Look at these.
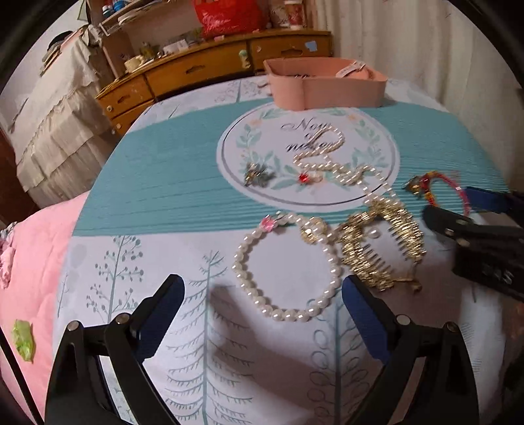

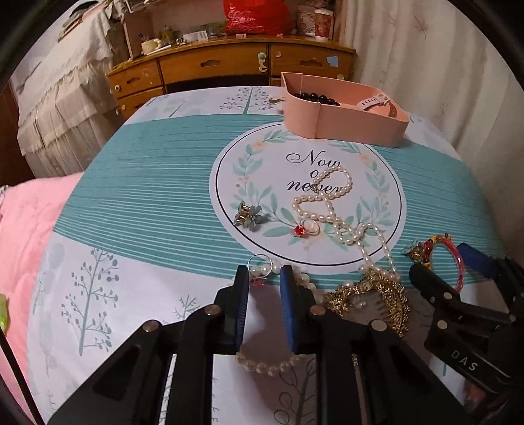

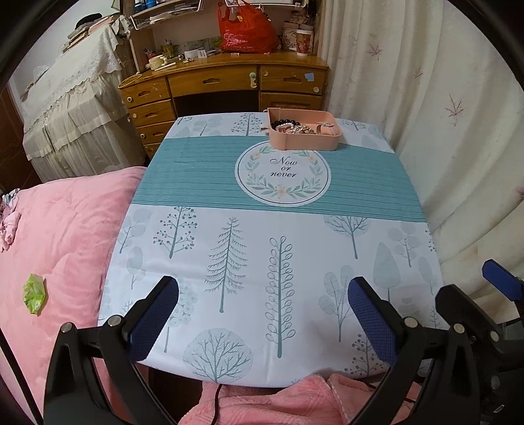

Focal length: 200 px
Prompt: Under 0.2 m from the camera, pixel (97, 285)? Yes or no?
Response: No.

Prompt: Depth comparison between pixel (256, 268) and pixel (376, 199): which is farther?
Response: Pixel (376, 199).

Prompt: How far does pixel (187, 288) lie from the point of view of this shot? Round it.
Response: 0.29 m.

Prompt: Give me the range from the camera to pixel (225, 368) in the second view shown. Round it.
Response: 0.10 m.

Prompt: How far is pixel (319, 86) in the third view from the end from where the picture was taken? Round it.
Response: 0.20 m.

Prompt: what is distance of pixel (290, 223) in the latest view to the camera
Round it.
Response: 0.34 m.

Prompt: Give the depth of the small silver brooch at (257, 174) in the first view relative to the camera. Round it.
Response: 0.17 m.

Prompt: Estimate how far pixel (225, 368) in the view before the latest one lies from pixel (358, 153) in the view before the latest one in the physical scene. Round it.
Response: 0.25 m.

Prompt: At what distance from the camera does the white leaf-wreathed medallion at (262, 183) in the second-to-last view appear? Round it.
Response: 0.18 m.

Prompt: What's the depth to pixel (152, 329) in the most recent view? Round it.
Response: 0.07 m.

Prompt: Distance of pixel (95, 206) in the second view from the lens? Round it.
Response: 0.18 m.

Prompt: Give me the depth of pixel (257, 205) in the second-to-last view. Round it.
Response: 0.17 m.

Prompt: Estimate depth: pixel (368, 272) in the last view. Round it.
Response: 0.29 m.

